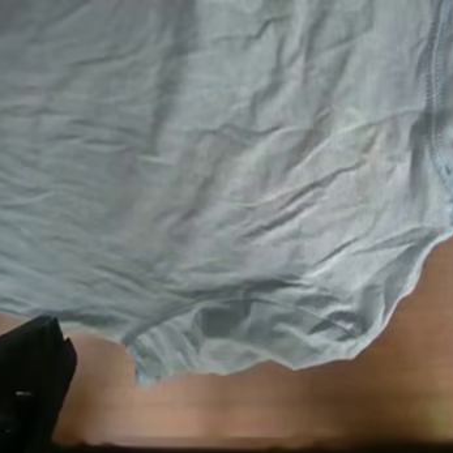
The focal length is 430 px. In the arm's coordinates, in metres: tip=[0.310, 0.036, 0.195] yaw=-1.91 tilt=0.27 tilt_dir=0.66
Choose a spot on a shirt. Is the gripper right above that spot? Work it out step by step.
Shirt: pixel (180, 156)
Spot straight below the gripper: (339, 203)
Gap right in the picture ≈ -0.114 m
Gap up in the picture ≈ 0.029 m
Picture right, in the arm's axes = (cos(yaw), sin(yaw)) = (cos(-1.91), sin(-1.91)) = (-0.333, -0.943)
Picture up, in the arm's axes = (-sin(yaw), cos(yaw)) = (0.943, -0.333)
Move = gap right · picture right + gap up · picture up = -0.114 · (-0.333, -0.943) + 0.029 · (0.943, -0.333) = (0.065, 0.098) m
Goal = tip + move = (0.310, 0.036) + (0.065, 0.098) = (0.375, 0.134) m
Length of the move = √(0.065² + 0.098²) = 0.118 m
Lined up (within 0.02 m)? 0.118 ≥ 0.02, so no
